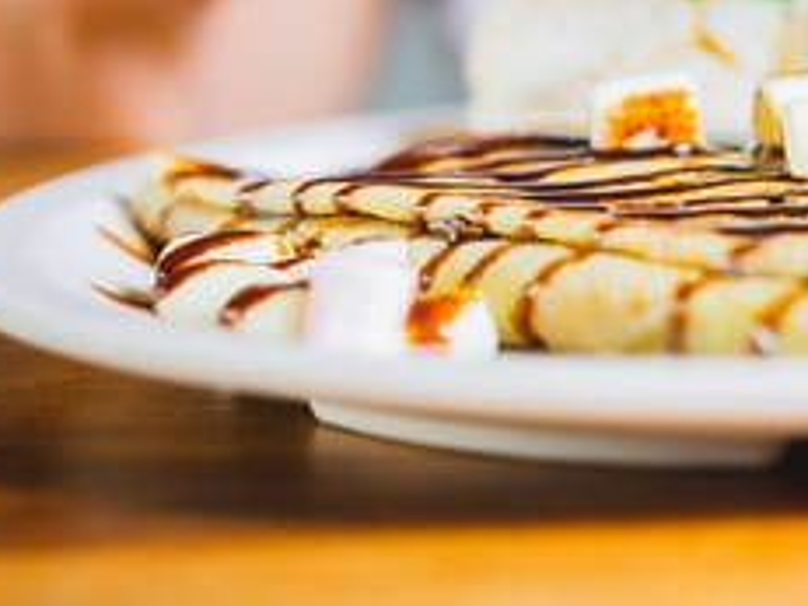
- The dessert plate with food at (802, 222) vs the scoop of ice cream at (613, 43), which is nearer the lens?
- the dessert plate with food
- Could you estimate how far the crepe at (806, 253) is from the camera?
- approx. 0.46 m
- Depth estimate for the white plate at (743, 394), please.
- approx. 0.42 m
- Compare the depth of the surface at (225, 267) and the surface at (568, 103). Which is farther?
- the surface at (568, 103)
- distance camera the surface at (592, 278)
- approx. 0.47 m
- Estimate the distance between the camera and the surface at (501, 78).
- approx. 0.67 m
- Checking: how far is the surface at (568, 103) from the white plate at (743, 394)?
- approx. 0.24 m
